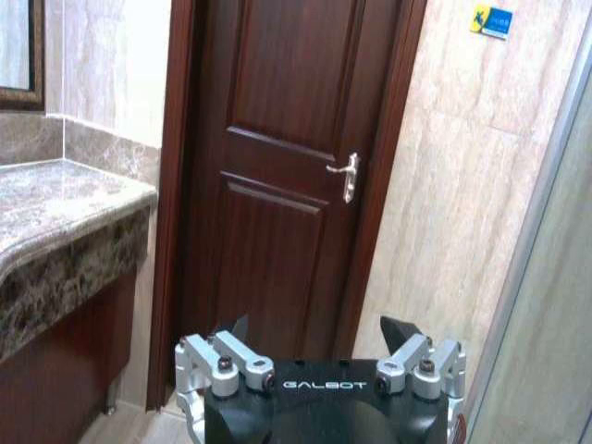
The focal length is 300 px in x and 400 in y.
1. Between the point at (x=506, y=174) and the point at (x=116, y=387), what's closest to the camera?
The point at (x=506, y=174)
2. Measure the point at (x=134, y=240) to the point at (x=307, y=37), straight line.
81.9 centimeters
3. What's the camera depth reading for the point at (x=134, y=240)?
105.6 centimeters
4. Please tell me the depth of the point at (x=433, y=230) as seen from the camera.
108.2 centimeters
